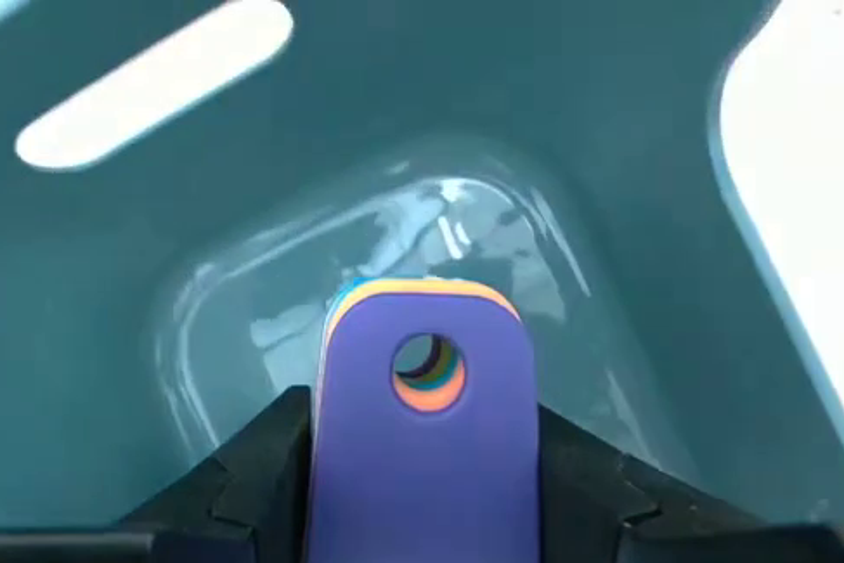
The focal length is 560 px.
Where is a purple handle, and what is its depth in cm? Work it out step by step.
Position in the image: (422, 539)
Edges: (314, 458), (538, 458)
Span in pixels = 538 - 314 = 224 px
Physical span ≈ 3.1 cm
Depth = focal length × physical span / span in pixels = 560 × 3.1 / 224 = 7.8 cm
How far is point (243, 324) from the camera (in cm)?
19.8
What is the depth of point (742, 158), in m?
0.167
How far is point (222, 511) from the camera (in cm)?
6.0
